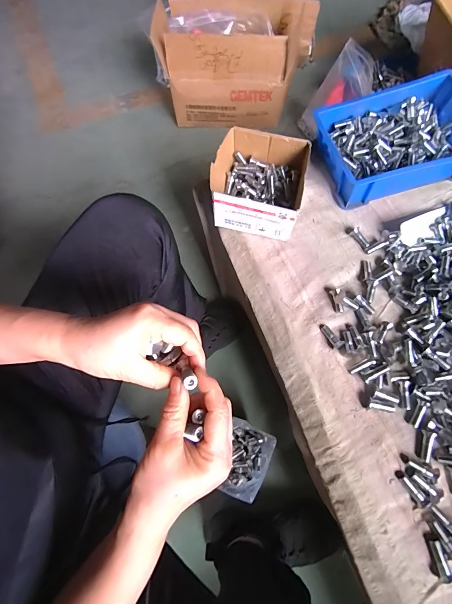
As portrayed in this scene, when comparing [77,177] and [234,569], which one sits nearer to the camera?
[234,569]

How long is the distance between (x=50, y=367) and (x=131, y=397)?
0.18m

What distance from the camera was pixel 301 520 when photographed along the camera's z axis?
1.831ft

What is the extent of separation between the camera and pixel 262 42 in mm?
798

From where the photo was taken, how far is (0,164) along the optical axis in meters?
1.06

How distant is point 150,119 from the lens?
1.05 m

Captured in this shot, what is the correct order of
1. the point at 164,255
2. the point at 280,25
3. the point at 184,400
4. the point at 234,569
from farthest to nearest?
the point at 280,25 > the point at 234,569 > the point at 164,255 > the point at 184,400

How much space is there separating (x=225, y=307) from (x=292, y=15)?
959 millimetres

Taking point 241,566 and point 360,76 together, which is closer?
point 241,566

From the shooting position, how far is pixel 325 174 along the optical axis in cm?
55.6

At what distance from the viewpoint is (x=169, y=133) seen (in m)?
1.03

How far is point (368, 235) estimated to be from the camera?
50.7 cm

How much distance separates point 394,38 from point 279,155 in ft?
3.89

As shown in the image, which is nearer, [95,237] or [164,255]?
[95,237]

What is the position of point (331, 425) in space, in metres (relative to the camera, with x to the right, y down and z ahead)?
(0.137, 0.157, 0.406)

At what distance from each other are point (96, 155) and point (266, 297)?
88.7 centimetres

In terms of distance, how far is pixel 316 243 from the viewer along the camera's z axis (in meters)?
0.51

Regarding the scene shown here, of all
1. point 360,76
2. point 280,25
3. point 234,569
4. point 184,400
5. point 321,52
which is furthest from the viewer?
point 321,52

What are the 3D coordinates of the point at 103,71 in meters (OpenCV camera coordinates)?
(-0.521, -0.986, 1.295)

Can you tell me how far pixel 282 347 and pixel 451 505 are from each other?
10.57 inches

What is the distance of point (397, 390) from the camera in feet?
1.39

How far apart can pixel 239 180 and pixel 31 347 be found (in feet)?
1.34

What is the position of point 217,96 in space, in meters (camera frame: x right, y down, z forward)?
(-0.025, -0.641, 0.930)
